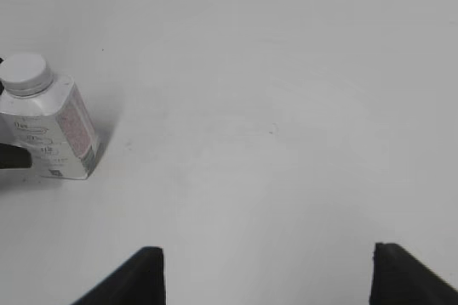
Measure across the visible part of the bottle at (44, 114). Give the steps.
True span ≈ 12.9 cm
Edge pixels: (15, 55), (77, 179)
Span in pixels = √((77 − 15)² + (179 − 55)²) = 139 px
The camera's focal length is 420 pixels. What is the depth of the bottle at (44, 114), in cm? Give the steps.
Distance from the camera = focal length × true span ÷ span in pixels = 420 × 12.9 ÷ 139 = 39.0 cm
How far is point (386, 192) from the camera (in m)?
0.433
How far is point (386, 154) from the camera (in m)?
0.465
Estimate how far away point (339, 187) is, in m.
0.437
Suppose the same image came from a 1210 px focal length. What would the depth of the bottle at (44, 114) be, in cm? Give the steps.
Distance from the camera = focal length × true span ÷ span in pixels = 1210 × 12.9 ÷ 139 = 112.3 cm
